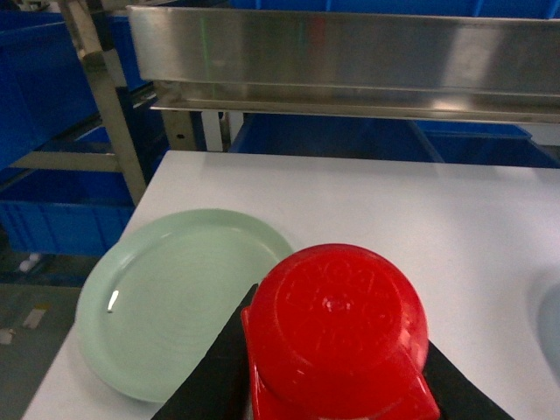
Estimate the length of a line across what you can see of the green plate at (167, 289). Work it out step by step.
Real size ≈ 17.6 cm
Edge pixels: (96, 375), (234, 210)
Size in pixels = √((234 - 96)² + (375 - 210)²) = 215 px
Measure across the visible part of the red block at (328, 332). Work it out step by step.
Real size ≈ 3.2 cm
Edge pixels: (244, 332), (427, 332)
Size in pixels = 427 - 244 = 183 px
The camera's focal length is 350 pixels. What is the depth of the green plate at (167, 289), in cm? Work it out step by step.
Depth = focal length × real size / size in pixels = 350 × 17.6 / 215 = 28.7 cm
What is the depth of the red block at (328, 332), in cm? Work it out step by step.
Depth = focal length × real size / size in pixels = 350 × 3.2 / 183 = 6.1 cm
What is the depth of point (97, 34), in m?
0.44
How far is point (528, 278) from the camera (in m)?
0.32
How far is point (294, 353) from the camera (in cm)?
5.5
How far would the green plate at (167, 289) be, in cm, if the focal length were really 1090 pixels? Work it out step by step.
Depth = focal length × real size / size in pixels = 1090 × 17.6 / 215 = 89.2 cm
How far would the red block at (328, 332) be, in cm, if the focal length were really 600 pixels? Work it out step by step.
Depth = focal length × real size / size in pixels = 600 × 3.2 / 183 = 10.5 cm
